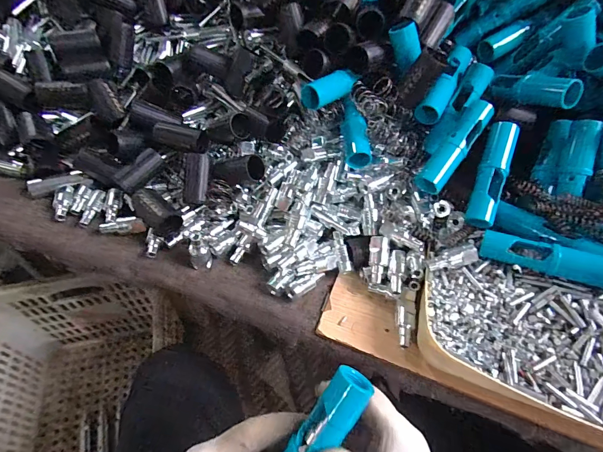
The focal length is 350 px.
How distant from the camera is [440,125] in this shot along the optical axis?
0.433 meters

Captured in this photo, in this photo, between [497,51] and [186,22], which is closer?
[497,51]

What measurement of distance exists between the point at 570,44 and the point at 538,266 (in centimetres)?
28.9

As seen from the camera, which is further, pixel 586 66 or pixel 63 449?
pixel 63 449

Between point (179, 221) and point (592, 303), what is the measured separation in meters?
0.448

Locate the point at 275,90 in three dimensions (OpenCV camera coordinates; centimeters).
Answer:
(-3.7, -19.7, 50.6)

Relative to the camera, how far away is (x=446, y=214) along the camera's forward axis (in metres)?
0.415

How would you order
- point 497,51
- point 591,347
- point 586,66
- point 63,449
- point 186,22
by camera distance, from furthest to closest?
point 63,449
point 186,22
point 497,51
point 586,66
point 591,347

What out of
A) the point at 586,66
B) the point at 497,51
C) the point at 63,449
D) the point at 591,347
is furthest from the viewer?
the point at 63,449

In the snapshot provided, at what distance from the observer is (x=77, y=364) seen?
0.916 metres

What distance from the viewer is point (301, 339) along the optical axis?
1.278ft

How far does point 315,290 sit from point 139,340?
0.722 m

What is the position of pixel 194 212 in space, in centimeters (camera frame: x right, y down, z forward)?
(-14.1, -1.8, 46.6)

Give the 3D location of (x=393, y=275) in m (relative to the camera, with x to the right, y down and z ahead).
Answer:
(0.103, 0.056, 0.389)

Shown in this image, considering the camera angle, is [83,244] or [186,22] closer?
[83,244]

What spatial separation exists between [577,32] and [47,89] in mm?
694

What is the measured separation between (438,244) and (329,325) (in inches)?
6.02

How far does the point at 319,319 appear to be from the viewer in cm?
38.6

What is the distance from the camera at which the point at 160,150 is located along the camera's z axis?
0.472 meters

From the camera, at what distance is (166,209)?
418 mm

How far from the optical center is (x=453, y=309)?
345 mm

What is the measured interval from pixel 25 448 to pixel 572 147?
3.794 ft

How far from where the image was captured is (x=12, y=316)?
79.4 centimetres
